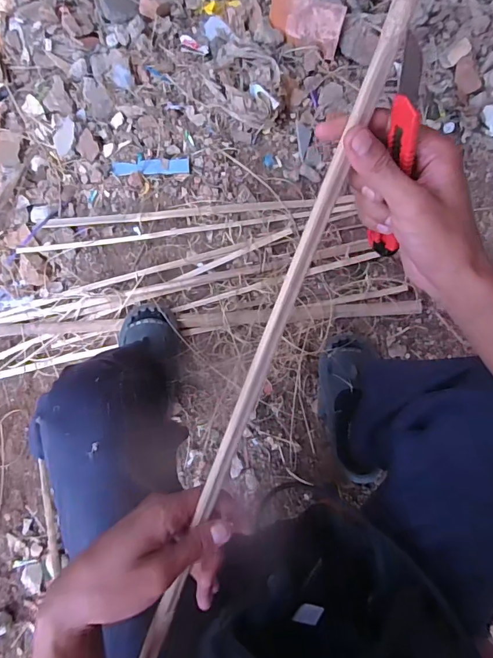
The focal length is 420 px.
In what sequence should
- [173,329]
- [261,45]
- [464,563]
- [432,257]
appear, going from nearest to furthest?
[432,257]
[464,563]
[173,329]
[261,45]

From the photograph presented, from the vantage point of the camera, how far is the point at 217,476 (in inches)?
14.07

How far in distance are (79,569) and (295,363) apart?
659mm

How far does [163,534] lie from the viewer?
1.142 ft

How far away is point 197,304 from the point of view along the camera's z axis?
0.96 m

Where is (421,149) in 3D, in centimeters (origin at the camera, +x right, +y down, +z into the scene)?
(11.9, -12.7, 28.6)

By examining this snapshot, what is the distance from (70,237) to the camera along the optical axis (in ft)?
3.22

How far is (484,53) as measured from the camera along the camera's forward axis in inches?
42.78

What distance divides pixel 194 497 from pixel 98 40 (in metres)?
1.20

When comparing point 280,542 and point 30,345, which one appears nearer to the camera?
point 280,542

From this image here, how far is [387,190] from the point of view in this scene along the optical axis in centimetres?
28.3

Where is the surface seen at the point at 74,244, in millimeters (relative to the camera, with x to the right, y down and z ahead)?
(-414, -210, 981)

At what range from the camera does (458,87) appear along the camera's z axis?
3.550ft

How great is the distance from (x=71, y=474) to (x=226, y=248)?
69.7 cm

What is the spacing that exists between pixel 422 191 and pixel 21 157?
3.451 feet

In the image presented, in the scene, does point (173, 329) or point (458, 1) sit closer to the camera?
point (173, 329)

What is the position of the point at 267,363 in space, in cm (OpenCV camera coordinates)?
(1.4, 2.3, 32.9)

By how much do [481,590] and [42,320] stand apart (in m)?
0.90

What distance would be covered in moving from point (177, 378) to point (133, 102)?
71.3 cm

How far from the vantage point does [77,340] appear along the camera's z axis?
0.94 meters

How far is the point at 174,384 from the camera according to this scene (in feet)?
3.01

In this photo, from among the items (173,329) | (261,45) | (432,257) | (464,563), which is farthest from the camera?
(261,45)

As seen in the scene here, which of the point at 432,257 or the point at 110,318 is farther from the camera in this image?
the point at 110,318
